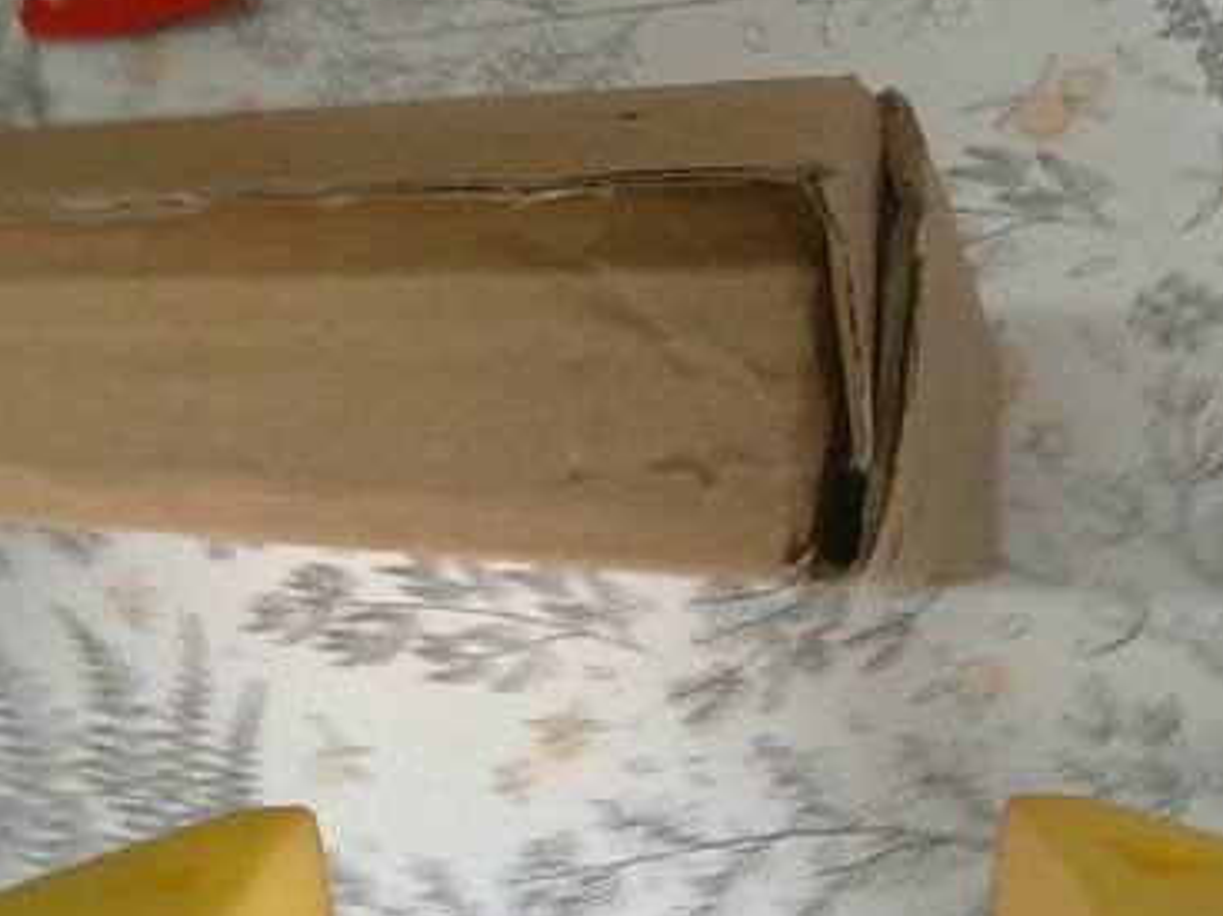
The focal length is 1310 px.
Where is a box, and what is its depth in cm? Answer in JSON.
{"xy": [671, 331], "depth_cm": 13.2}
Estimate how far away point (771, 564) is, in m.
0.130
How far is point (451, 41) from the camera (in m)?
0.358
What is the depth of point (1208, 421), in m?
0.276
